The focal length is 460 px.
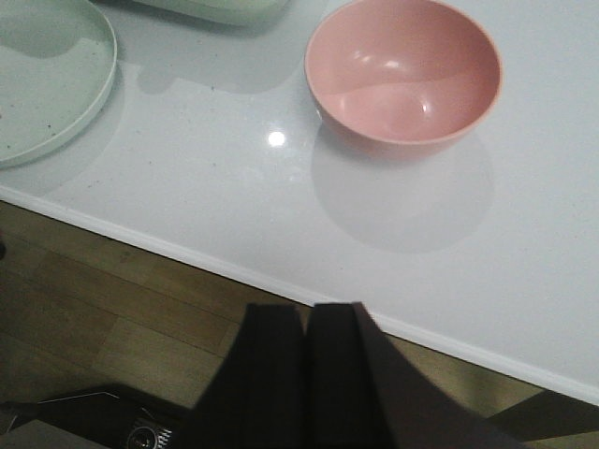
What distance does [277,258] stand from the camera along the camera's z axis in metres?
0.318

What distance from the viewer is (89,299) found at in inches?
42.74

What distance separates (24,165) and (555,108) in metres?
0.413

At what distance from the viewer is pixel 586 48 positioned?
1.307 feet

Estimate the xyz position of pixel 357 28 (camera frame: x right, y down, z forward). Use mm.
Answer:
(46, -141, 354)

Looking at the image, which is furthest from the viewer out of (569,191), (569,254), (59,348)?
(59,348)

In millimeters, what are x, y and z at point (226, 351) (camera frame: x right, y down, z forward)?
(-160, 311, 1043)

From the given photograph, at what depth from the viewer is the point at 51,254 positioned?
44.64 inches

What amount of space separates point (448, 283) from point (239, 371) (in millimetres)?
254

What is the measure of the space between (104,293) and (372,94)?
93.4 cm

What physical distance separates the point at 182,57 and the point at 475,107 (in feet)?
0.791

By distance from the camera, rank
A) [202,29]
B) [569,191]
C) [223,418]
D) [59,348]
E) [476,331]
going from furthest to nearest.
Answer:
[59,348], [202,29], [569,191], [476,331], [223,418]

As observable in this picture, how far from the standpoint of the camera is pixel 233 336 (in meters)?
1.056

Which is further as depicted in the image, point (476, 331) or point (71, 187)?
point (71, 187)

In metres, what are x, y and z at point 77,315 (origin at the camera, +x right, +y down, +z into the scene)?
(-0.506, 0.235, 1.070)

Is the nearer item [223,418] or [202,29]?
[223,418]

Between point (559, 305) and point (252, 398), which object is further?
point (559, 305)

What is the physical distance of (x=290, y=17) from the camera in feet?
1.364

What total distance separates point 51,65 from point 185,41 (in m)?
0.111

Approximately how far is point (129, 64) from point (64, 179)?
0.115m

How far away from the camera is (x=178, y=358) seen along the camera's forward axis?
1035mm

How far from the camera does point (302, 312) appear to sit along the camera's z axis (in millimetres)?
307

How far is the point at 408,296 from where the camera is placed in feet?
1.005
